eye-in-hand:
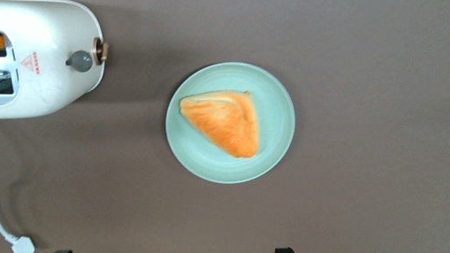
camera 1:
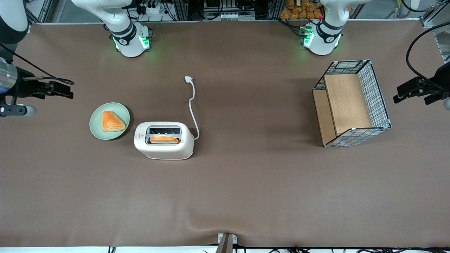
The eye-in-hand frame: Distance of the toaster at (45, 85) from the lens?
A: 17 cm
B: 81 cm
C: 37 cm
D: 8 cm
C
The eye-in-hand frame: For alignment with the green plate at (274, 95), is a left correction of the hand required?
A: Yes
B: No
B
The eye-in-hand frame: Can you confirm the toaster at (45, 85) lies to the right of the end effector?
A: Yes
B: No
B
